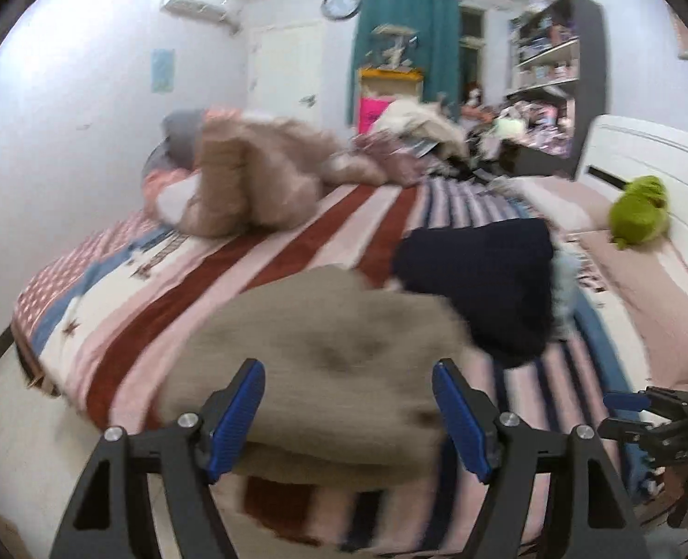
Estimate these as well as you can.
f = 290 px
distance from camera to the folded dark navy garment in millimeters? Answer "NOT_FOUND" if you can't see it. 374 millimeters
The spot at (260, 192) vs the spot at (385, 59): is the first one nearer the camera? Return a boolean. true
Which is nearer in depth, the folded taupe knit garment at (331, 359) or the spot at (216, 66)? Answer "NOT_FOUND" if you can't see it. the folded taupe knit garment at (331, 359)
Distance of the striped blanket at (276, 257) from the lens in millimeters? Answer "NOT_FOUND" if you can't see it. 541 millimeters
